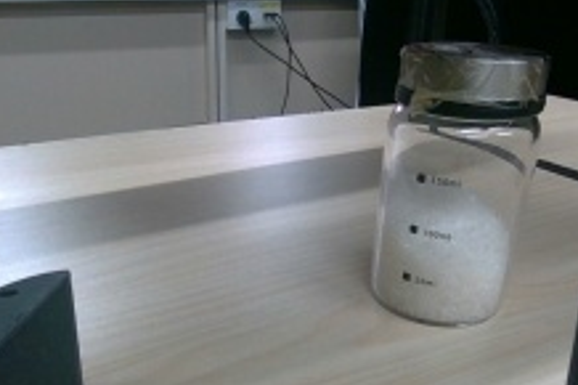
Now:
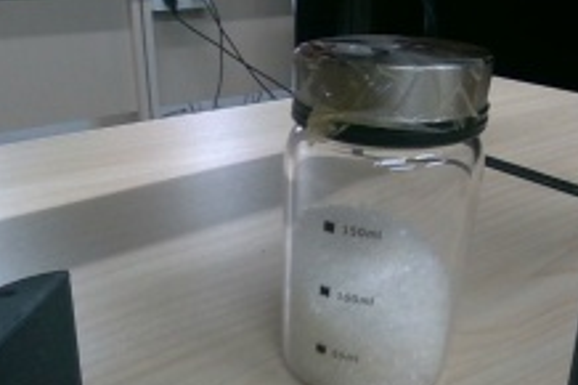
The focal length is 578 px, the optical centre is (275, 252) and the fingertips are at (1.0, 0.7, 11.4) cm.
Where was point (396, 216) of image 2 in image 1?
[473, 171]
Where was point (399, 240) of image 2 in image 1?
[474, 190]
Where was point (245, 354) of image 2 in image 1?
[340, 288]
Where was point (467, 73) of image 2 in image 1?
[531, 66]
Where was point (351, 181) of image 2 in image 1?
[439, 145]
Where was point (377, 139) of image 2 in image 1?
[462, 113]
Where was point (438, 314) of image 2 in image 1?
[500, 256]
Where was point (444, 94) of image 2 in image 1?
[513, 81]
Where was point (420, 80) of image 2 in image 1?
[496, 71]
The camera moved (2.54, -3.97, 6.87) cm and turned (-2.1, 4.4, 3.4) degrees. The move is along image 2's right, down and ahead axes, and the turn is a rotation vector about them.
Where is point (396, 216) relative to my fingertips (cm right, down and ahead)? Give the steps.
Match in image 1: (473, 171)
Lens distortion: small
With the camera's turn undone = (473, 171) rotated by (2.1, -4.4, -3.4) degrees = (420, 141)
Parallax in y = 141 - 216 = -75 px
Pixels from centre = 141 - 252 = -111 px
Depth = (focal length · move down - pixels from centre · move ahead) / parallax = (578 · (-3.97) - (-111) · 6.87) / (-75) = (-2294.66 - (-762.57)) / (-75) = -1532.09 / (-75) = 20.4 cm
Right of the camera = (x - centre x) · depth / focal length = (396 - 275) · 20.4 / 578 = 4.3 cm
Down from the camera = (y - centre y) · depth / focal length = (216 - 252) · 20.4 / 578 = -1.3 cm
Offset = (right, down, depth) - fingertips = (4.3, -1.3, 20.4) - (1.0, 0.7, 11.4) = (3.3, -2.0, 9.0) cm
Between the fingers? no
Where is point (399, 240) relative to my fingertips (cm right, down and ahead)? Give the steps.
Match in image 1: (474, 190)
Lens distortion: small
With the camera's turn undone = (474, 190) rotated by (2.1, -4.4, -3.4) degrees = (422, 160)
Parallax in y = 160 - 240 = -80 px
Pixels from centre = 160 - 252 = -92 px
Depth = (focal length · move down - pixels from centre · move ahead) / parallax = (578 · (-3.97) - (-92) · 6.87) / (-80) = (-2294.66 - (-632.04)) / (-80) = -1662.62 / (-80) = 20.8 cm
Right of the camera = (x - centre x) · depth / focal length = (399 - 275) · 20.8 / 578 = 4.5 cm
Down from the camera = (y - centre y) · depth / focal length = (240 - 252) · 20.8 / 578 = -0.4 cm
Offset = (right, down, depth) - fingertips = (4.5, -0.4, 20.8) - (1.0, 0.7, 11.4) = (3.5, -1.1, 9.4) cm
Between the fingers? no
